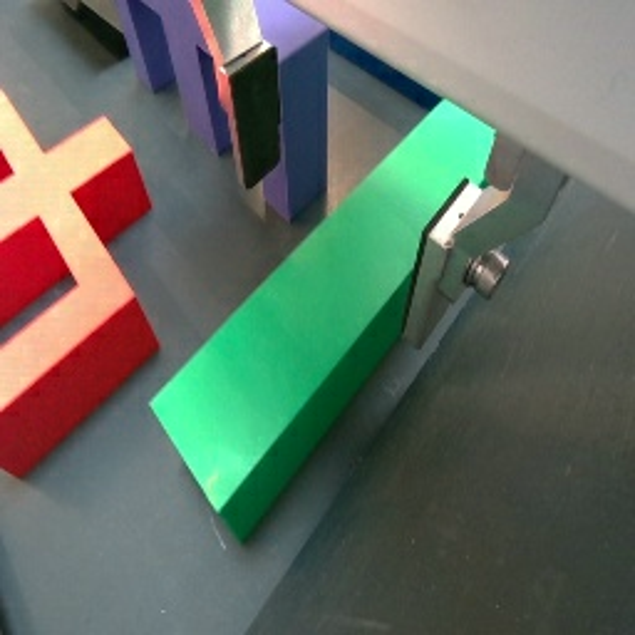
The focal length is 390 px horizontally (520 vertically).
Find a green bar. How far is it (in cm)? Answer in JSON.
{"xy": [254, 403], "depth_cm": 12.5}
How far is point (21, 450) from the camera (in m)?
0.148
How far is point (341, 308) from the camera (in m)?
0.139
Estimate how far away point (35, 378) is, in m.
0.139
